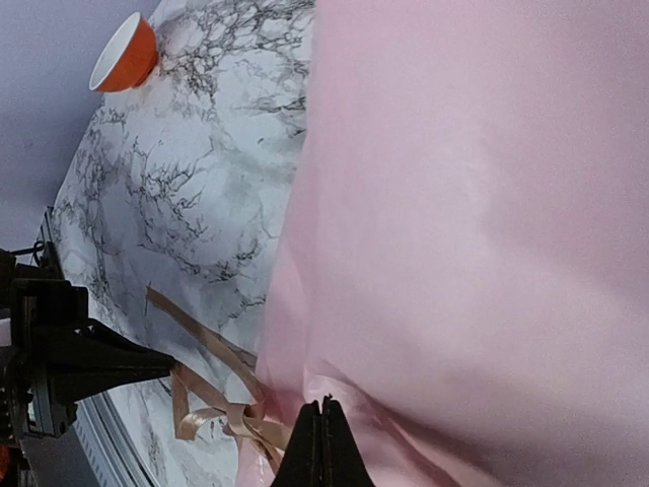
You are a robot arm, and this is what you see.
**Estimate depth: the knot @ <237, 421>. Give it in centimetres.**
16.7 cm

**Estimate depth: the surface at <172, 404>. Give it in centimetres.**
22.0 cm

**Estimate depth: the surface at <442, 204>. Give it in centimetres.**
14.9 cm

